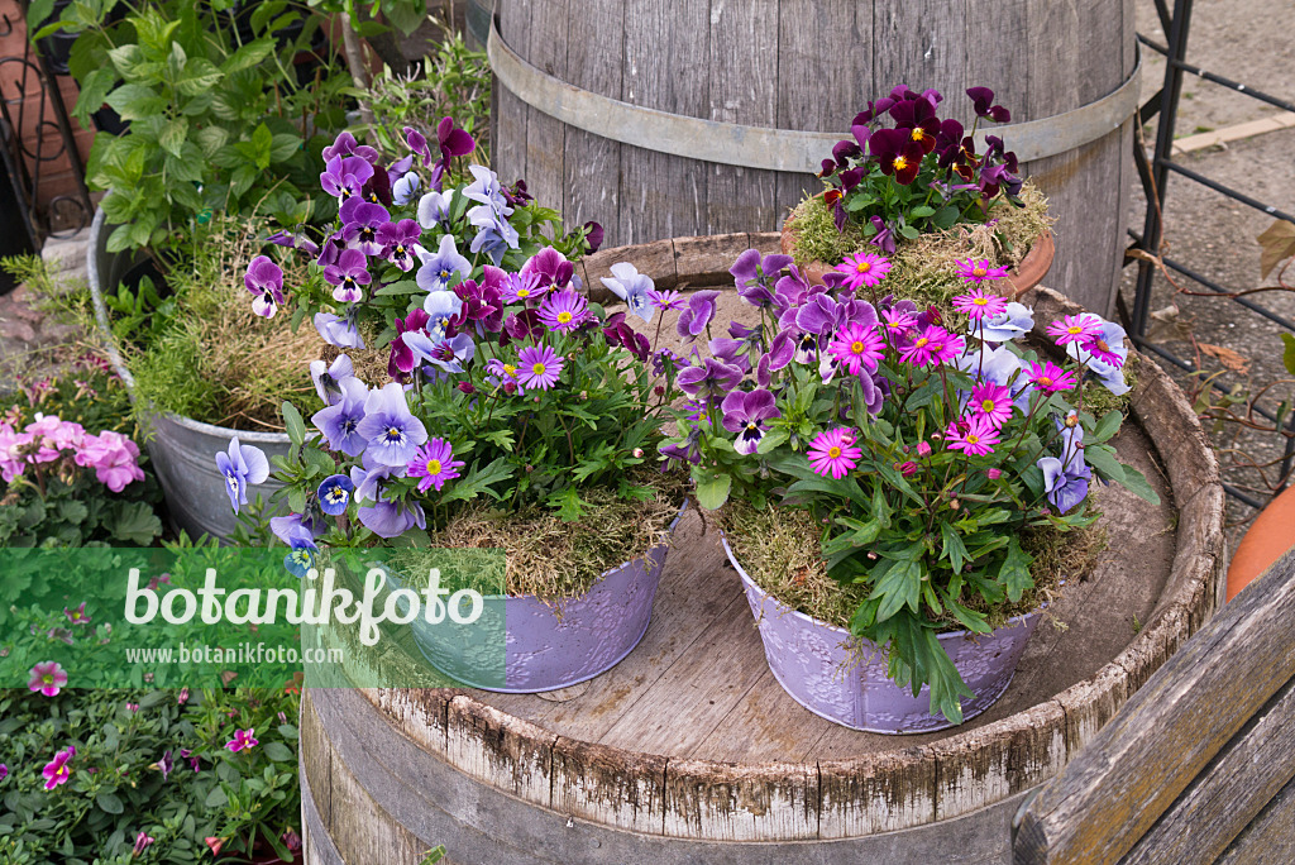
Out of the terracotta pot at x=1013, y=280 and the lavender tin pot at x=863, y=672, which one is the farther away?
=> the terracotta pot
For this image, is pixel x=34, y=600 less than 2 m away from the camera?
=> yes
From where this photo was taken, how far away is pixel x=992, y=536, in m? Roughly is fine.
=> approximately 0.95 m
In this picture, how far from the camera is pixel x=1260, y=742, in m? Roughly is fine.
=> approximately 0.99 m
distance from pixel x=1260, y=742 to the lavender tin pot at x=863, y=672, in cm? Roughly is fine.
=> approximately 23 cm
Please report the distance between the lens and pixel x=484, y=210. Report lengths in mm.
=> approximately 1108 mm
